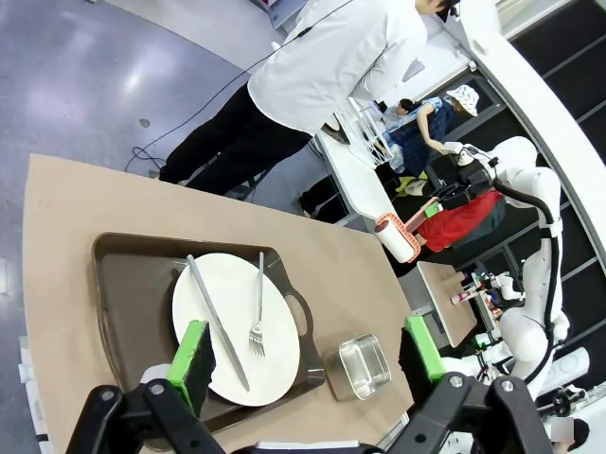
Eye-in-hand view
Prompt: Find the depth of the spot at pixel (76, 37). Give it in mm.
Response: 1614 mm, roughly.

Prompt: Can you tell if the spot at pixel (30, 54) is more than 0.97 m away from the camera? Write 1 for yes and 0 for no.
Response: 1

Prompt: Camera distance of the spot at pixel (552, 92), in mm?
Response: About 3489 mm.

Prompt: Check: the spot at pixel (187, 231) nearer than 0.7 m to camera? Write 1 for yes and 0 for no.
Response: 1

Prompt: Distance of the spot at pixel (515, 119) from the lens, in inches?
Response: Roughly 156.8 in from the viewpoint.

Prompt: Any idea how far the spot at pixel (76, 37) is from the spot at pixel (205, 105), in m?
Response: Just about 1.132 m.

